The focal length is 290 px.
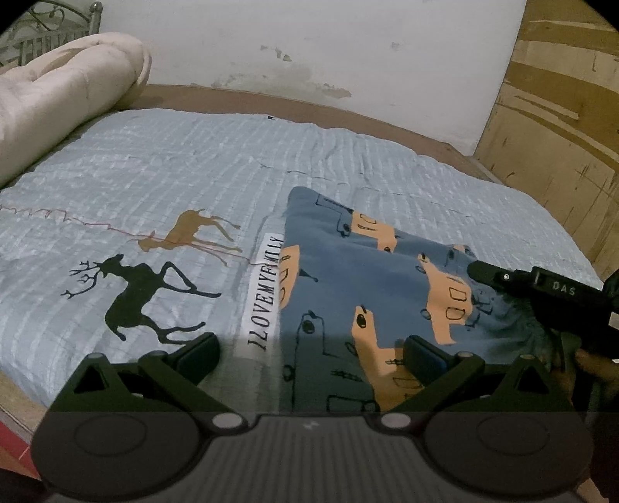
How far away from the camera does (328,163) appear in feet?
1.380

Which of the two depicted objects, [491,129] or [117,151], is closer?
[117,151]

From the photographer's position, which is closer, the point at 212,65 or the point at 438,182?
the point at 438,182

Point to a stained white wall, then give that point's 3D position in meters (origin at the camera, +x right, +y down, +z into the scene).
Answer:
(310, 43), at (-0.010, -1.036, 1.024)

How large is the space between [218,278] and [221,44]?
1.421 metres

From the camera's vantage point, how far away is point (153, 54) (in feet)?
3.315

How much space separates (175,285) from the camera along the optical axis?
6.61 inches

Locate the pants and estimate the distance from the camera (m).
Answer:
(348, 279), 0.185 m

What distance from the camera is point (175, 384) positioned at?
74 mm

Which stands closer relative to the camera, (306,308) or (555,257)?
(306,308)

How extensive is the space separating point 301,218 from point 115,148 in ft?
1.170

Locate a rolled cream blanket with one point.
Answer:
(66,85)

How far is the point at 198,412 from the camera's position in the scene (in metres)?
0.062

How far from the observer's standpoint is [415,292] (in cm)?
18.8

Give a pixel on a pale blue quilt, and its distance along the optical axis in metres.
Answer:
[163, 163], 0.321 metres

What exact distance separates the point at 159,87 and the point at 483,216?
1451 millimetres

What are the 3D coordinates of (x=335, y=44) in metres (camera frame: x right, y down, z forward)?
(0.106, -1.027, 1.023)

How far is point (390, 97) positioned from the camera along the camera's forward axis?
1.175m

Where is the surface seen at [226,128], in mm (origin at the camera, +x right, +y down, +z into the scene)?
(-158, -254, 464)

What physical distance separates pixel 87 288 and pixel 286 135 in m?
0.444

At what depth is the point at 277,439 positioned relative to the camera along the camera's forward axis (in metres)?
0.052
